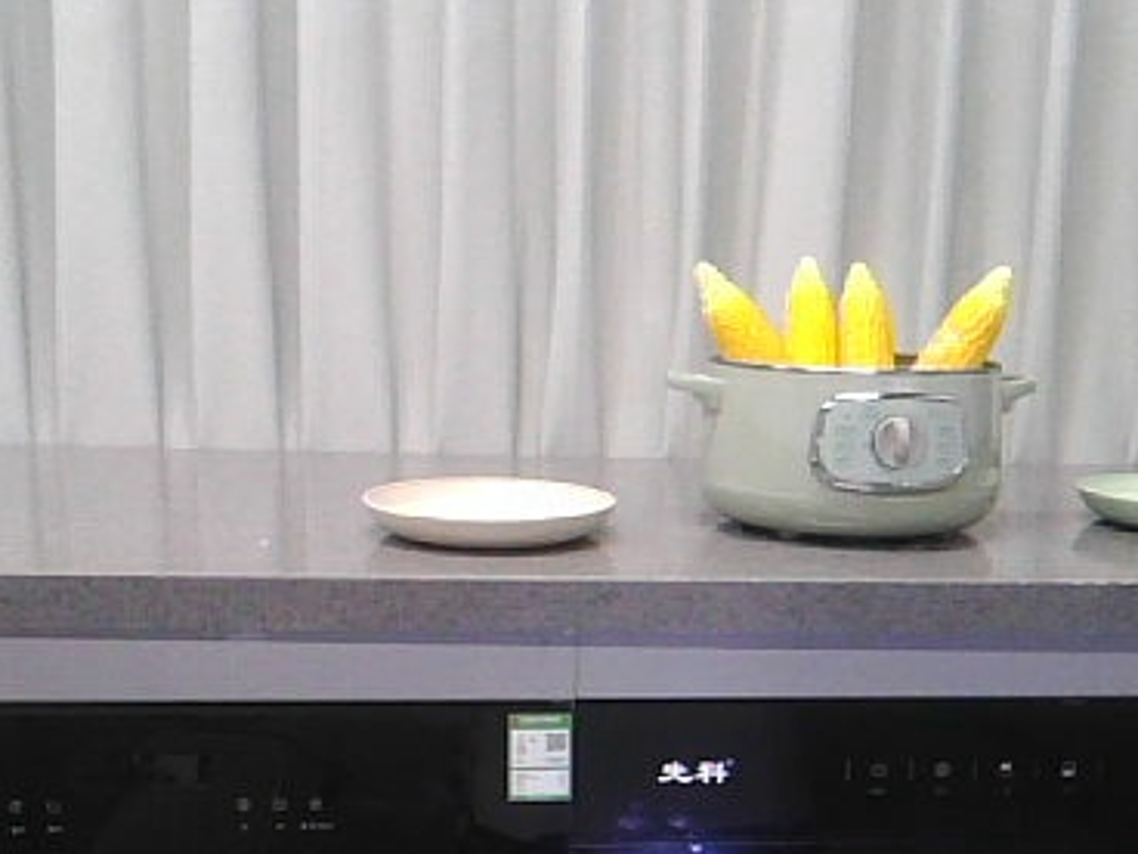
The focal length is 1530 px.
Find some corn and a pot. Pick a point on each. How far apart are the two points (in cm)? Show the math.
Corn: at (972, 323), depth ~ 122.5 cm
Pot: at (824, 450), depth ~ 113.3 cm
Gap in the image plane ~ 17.0 cm
Depth gap = 122.5 - 113.3 = 9.2 cm
Distance = sqrt(gap in the image plane**2 + depth gap**2) = sqrt(17.0**2 + 9.2**2) = 19.3 cm
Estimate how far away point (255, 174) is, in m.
1.553
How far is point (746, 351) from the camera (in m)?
1.215
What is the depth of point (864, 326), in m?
1.300
